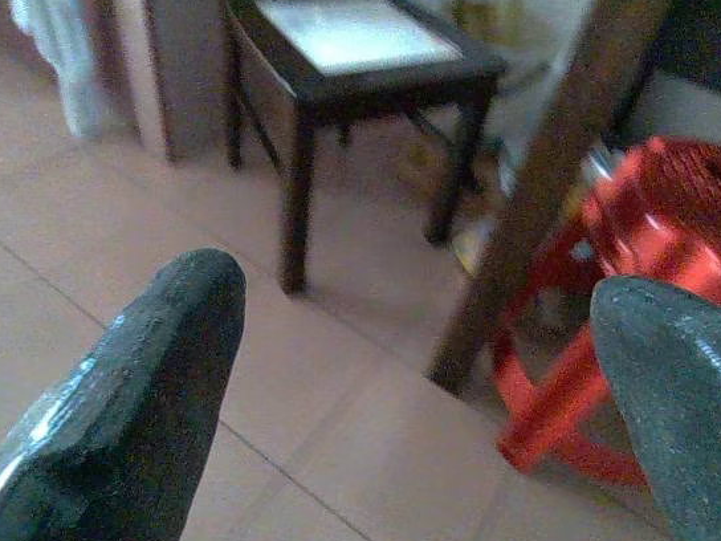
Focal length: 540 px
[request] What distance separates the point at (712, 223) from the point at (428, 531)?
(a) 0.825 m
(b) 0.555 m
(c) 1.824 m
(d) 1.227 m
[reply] b
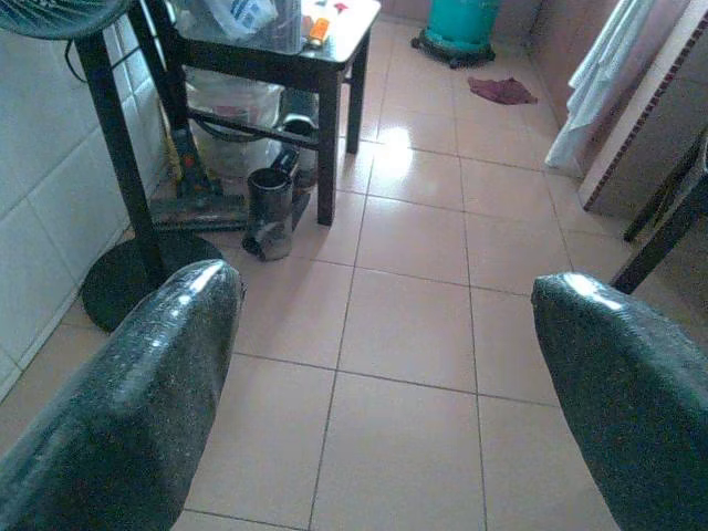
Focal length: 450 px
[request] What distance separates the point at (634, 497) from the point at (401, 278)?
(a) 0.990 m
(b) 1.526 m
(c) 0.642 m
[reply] a
